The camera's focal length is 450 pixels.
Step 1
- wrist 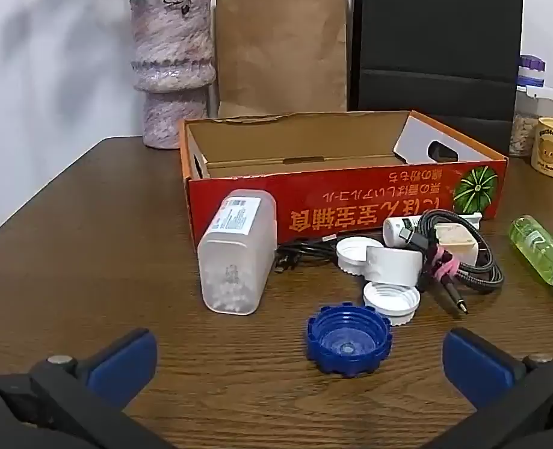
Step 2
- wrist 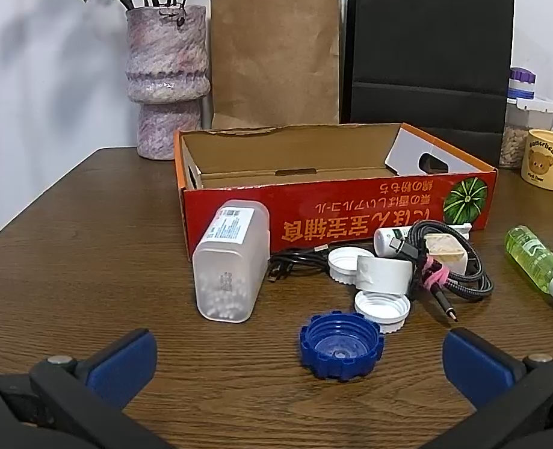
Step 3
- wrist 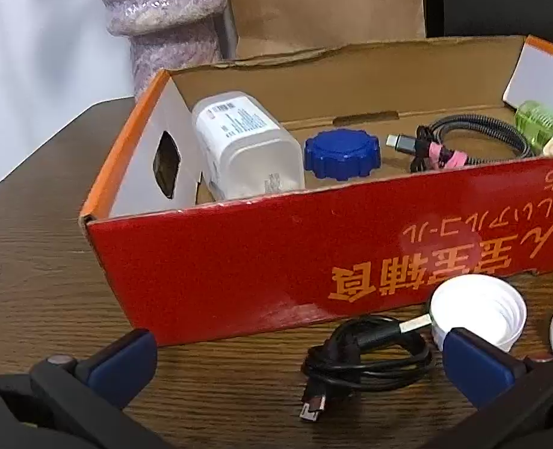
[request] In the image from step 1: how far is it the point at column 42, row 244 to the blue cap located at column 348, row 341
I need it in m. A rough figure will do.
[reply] Roughly 0.32 m.
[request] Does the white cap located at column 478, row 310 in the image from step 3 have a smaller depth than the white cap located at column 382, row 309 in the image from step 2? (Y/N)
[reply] Y.
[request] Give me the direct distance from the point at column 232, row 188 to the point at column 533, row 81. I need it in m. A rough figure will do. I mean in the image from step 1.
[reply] Roughly 0.55 m.
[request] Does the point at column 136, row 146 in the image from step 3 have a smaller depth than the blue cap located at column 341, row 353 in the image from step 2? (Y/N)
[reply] Y.
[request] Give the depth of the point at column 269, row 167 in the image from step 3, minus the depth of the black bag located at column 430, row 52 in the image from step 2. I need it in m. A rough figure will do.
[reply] -0.39 m.
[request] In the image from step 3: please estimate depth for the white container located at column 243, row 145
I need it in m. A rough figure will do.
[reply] Roughly 0.22 m.
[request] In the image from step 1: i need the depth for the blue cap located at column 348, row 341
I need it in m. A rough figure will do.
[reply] Roughly 0.28 m.
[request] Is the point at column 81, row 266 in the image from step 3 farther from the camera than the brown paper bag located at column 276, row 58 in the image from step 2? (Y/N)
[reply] N.
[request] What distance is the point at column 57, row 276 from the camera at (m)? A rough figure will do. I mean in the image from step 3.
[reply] Roughly 0.25 m.
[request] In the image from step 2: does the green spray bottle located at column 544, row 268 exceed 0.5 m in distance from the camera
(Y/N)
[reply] N.
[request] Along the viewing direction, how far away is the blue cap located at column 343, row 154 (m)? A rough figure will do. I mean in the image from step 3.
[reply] Roughly 0.29 m.
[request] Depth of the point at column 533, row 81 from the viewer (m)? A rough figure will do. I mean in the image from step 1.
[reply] Roughly 0.61 m.
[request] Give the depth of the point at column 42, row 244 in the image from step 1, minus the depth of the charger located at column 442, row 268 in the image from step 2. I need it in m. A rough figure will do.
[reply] 0.08 m.
